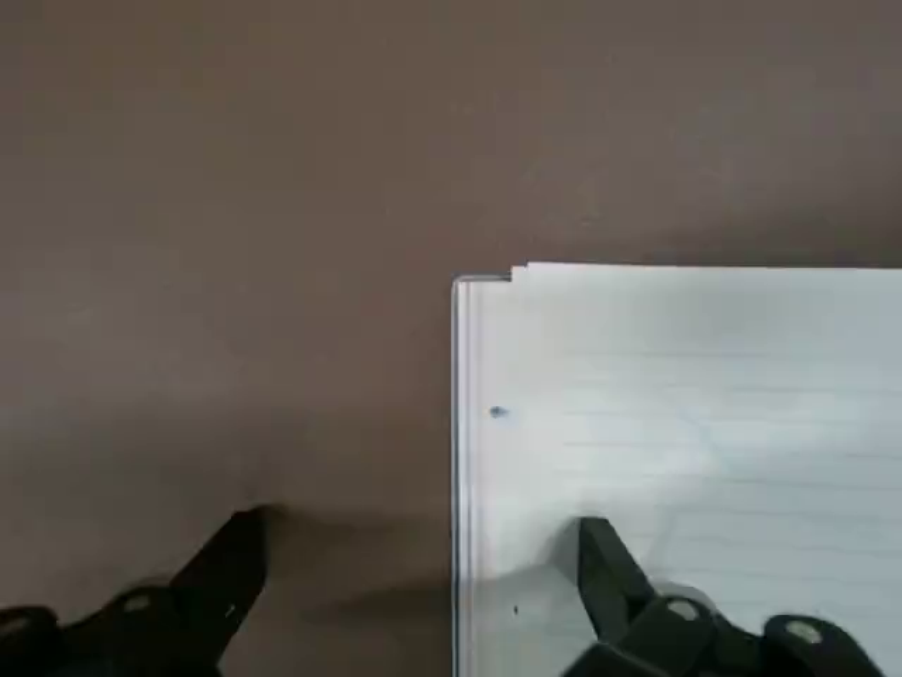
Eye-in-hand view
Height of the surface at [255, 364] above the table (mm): 0
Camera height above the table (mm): 147
